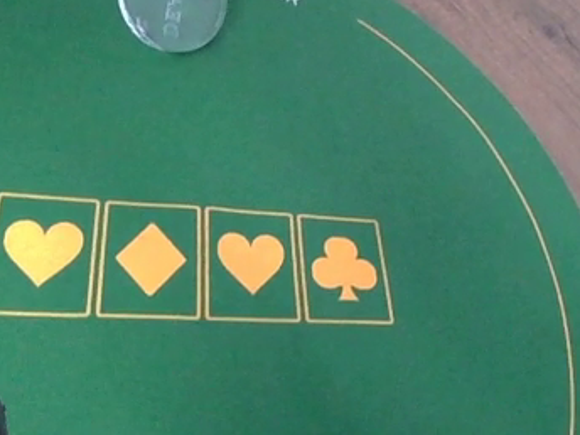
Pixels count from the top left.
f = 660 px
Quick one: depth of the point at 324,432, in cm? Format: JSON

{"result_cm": 27.7}

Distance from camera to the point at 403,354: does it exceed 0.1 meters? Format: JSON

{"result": true}

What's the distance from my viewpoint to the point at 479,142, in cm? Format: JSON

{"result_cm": 38.5}

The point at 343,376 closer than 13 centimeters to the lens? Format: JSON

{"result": false}

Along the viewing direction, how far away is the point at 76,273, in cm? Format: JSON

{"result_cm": 28.1}

